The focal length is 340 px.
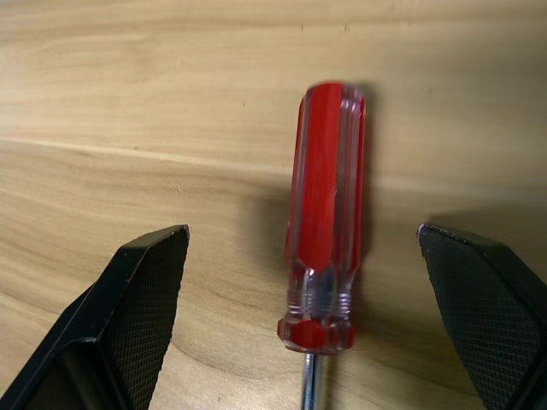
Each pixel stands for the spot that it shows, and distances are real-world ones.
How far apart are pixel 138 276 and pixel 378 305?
2.93 inches

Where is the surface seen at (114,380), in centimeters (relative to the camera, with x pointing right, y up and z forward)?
(-2.8, -3.1, 6.1)

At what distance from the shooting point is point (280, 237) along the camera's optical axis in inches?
4.94

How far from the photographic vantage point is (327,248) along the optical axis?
0.101 meters

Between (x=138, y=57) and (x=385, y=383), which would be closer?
(x=385, y=383)

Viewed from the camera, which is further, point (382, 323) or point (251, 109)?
point (251, 109)

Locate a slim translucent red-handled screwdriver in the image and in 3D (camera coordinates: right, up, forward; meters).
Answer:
[325,213], at (0.017, -0.002, 0.103)

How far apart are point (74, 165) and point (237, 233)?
11.0 cm

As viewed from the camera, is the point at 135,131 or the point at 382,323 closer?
the point at 382,323

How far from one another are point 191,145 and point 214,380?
96mm

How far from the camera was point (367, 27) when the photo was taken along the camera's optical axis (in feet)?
0.429

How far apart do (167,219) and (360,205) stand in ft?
0.278

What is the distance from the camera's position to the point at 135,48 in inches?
7.19

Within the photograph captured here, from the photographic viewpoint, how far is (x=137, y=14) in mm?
188

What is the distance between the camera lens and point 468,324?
0.076 m

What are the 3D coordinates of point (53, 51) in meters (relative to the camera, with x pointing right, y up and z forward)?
(-0.138, 0.100, 0.213)

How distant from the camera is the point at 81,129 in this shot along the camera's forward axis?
0.605ft

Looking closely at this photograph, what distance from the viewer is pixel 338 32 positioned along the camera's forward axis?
5.33 inches

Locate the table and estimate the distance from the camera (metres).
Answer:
(129, 95), 0.174 metres
